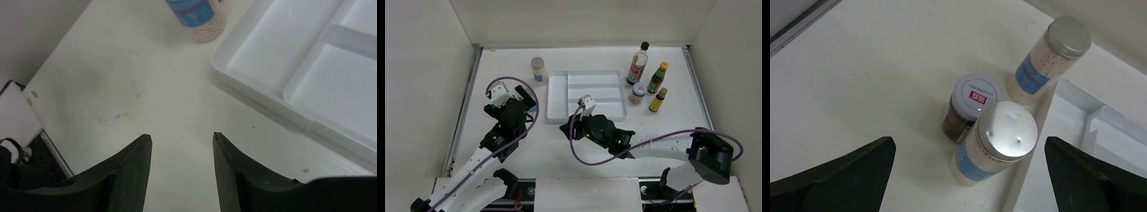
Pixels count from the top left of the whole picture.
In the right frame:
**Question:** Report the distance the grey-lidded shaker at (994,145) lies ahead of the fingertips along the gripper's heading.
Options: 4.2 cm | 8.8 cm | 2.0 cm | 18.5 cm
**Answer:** 4.2 cm

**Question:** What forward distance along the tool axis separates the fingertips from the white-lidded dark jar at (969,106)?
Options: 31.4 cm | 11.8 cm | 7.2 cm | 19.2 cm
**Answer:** 11.8 cm

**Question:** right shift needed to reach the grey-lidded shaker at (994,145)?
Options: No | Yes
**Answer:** Yes

